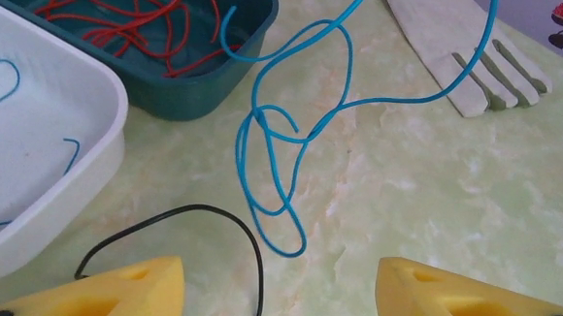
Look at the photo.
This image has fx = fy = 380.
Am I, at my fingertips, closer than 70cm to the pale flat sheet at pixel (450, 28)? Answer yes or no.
Yes
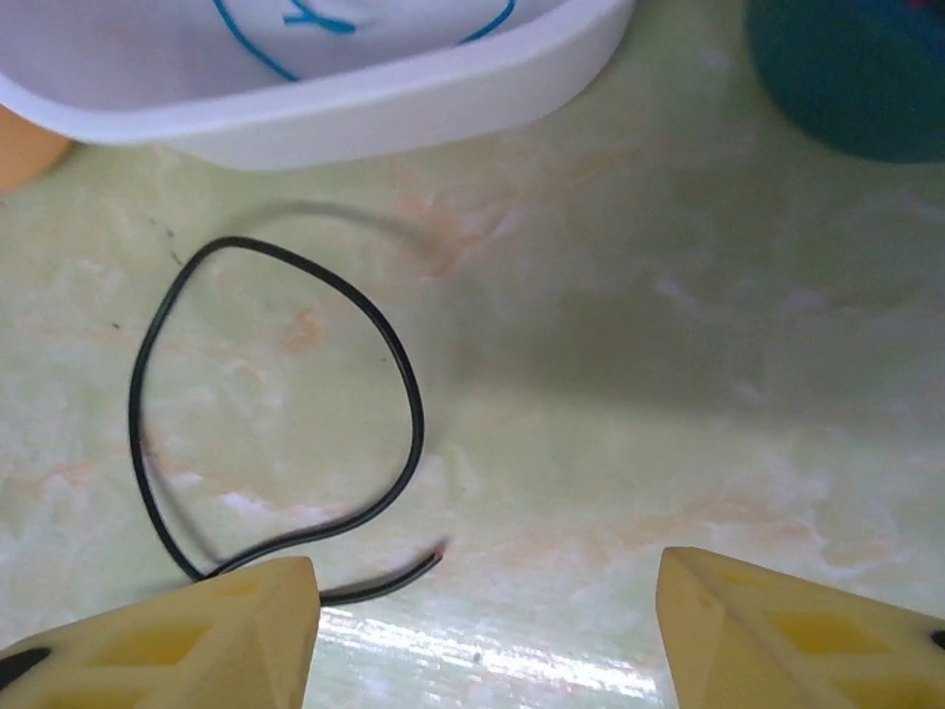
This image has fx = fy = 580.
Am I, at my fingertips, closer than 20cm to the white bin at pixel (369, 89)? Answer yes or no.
Yes
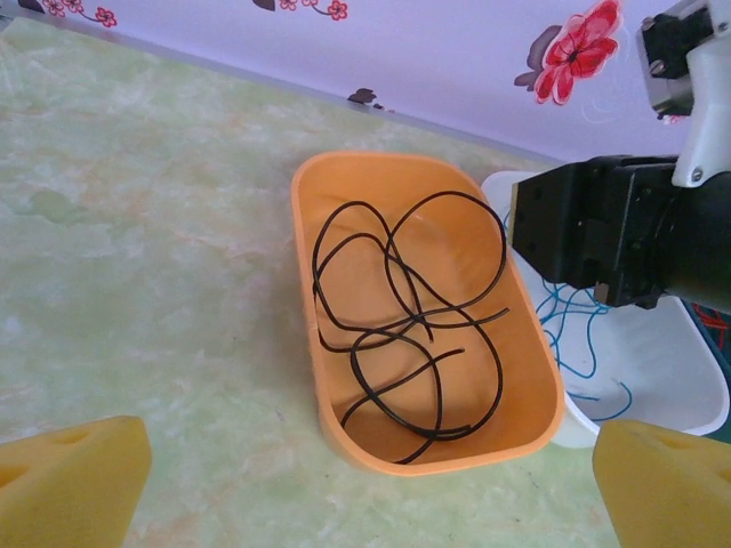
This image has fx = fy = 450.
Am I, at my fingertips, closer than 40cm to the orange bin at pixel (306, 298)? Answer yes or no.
Yes
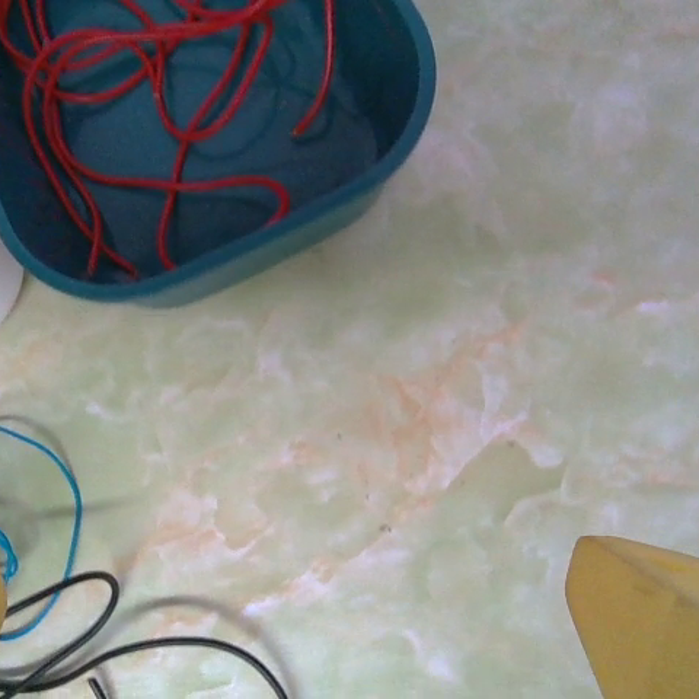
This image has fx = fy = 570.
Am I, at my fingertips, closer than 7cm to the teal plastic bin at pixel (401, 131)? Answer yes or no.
No
